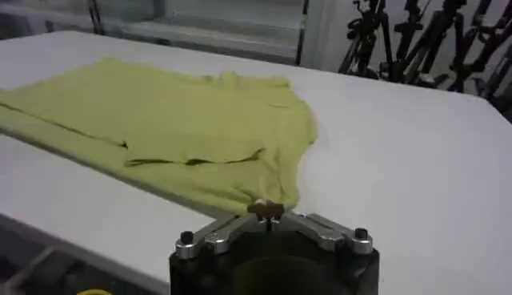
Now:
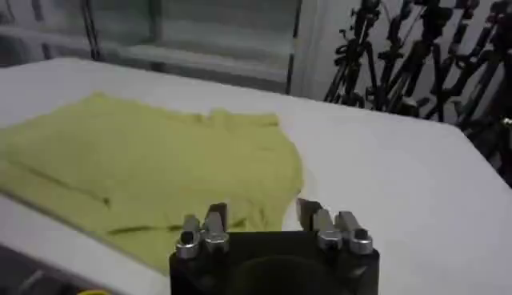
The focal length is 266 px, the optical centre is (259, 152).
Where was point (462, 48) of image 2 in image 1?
[486, 19]
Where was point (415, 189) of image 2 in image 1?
[441, 158]
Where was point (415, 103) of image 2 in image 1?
[433, 80]
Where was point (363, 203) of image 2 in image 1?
[384, 171]
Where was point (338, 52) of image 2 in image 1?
[350, 26]
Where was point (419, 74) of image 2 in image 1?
[438, 48]
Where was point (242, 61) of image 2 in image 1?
[250, 37]
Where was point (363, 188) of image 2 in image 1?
[384, 156]
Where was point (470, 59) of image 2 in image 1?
[496, 31]
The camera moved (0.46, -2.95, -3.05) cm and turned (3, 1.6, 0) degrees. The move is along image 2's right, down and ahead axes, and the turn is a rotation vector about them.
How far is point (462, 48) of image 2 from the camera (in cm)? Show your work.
Match in image 1: (486, 19)
Lens distortion: small
Corrected for the turn = (486, 19) rotated by (-3, -1.6, 0) degrees = (468, 39)
Parallax in y = 39 - 48 = -9 px, too small to triangulate
Depth by eye ≈ 125.6 cm
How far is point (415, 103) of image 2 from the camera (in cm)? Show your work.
Match in image 1: (433, 80)
Lens distortion: small
Corrected for the turn = (433, 80) rotated by (-3, -1.6, 0) degrees = (421, 96)
Parallax in y = 96 - 103 = -7 px, too small to triangulate
Depth by eye ≈ 121.6 cm
